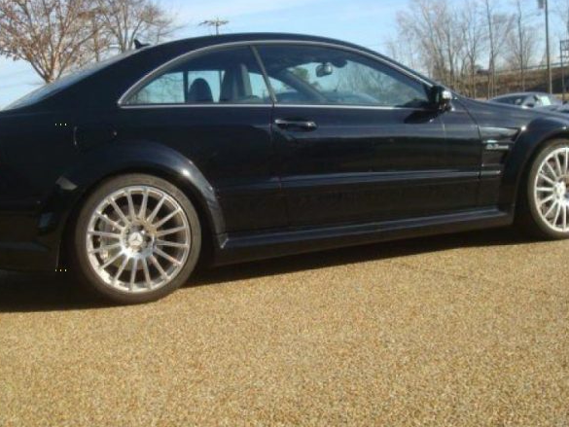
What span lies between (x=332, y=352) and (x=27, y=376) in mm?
1207

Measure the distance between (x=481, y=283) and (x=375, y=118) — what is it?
1.23 metres

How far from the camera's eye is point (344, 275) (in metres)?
4.26

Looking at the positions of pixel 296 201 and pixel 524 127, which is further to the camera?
pixel 524 127

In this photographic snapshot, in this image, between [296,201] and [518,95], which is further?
[518,95]

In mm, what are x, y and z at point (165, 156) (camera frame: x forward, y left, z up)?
(3870, 637, 308)

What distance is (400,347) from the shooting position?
2.97 meters

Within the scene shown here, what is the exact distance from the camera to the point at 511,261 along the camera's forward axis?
4443 millimetres

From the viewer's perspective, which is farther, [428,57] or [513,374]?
[428,57]

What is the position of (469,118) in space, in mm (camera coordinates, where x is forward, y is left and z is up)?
(4840, -1213, 626)

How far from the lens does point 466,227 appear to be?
479 cm

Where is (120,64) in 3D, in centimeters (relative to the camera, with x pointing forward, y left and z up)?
(404, 92, 84)

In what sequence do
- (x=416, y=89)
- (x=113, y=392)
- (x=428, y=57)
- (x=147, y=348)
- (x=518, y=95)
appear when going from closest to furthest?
1. (x=113, y=392)
2. (x=147, y=348)
3. (x=416, y=89)
4. (x=518, y=95)
5. (x=428, y=57)

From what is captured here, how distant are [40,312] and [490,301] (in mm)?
2295

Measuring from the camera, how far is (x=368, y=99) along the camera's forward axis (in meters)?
4.58

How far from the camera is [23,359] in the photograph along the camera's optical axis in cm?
299

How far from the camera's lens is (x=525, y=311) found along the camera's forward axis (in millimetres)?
3394

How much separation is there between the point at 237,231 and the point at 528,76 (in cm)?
6188

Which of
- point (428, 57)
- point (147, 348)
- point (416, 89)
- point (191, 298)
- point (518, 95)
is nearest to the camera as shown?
point (147, 348)

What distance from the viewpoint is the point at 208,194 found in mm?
3962

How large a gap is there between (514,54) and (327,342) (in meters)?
49.4

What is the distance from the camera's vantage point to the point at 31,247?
3.65 meters

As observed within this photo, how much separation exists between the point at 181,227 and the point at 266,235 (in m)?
0.52
